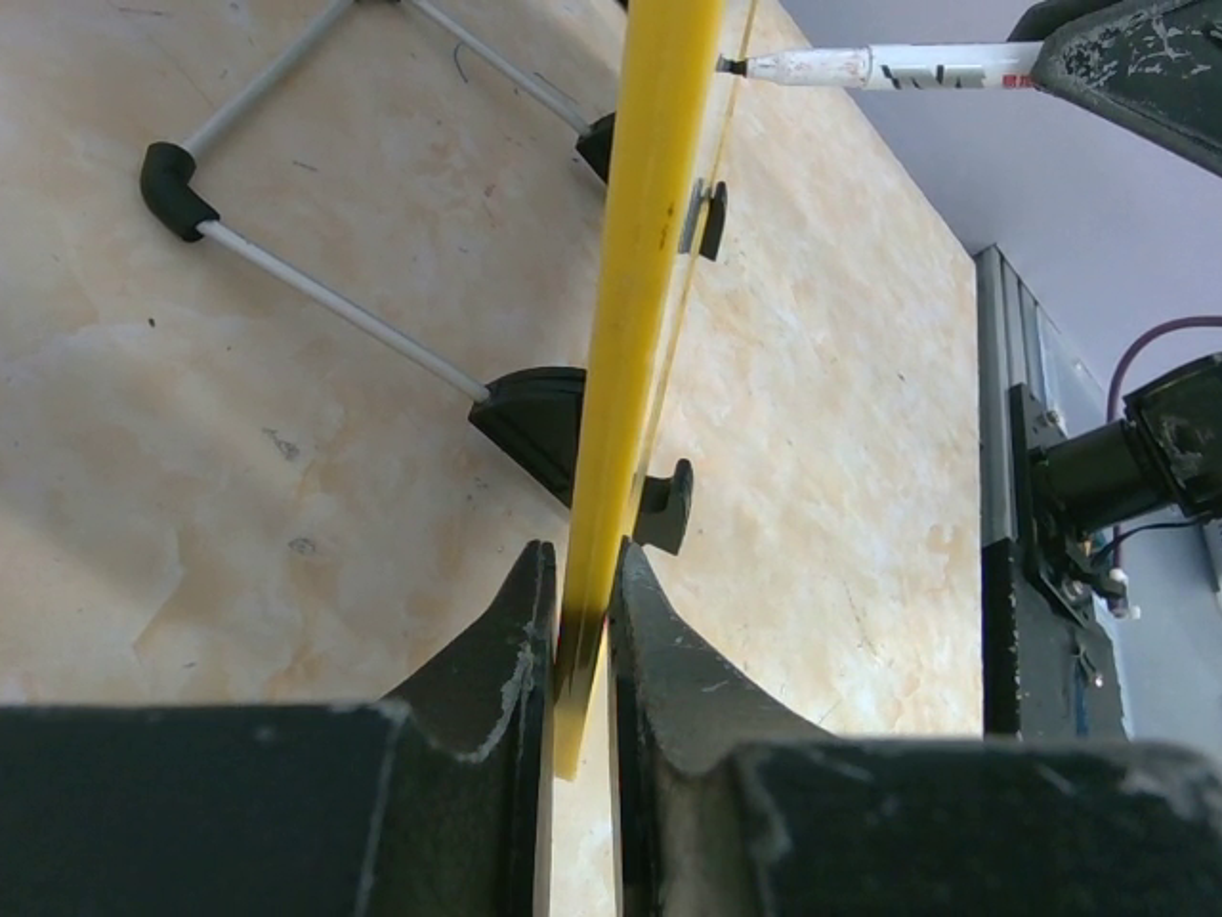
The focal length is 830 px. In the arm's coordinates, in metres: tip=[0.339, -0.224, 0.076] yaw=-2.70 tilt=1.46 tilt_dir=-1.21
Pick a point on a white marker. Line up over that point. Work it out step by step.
White marker: pixel (881, 65)
Going straight down, the gripper lands at: (412, 664)
Error right in the picture: about 0.045 m
Error up in the picture: about 0.120 m
Picture right, in the arm's axes = (cos(yaw), sin(yaw)) = (cos(-2.70), sin(-2.70)) = (-0.904, -0.427)
Picture up, in the arm's axes = (-sin(yaw), cos(yaw)) = (0.427, -0.904)
Move = error right * picture right + error up * picture up = 0.045 * (-0.904, -0.427) + 0.120 * (0.427, -0.904) = (0.011, -0.128) m
Goal = tip + move = (0.339, -0.224) + (0.011, -0.128) = (0.350, -0.352) m
Distance to move = sqrt(0.011^2 + (-0.128)^2) = 0.128 m
Already lined up (within 0.02 m)? 0.128 >= 0.02, so no
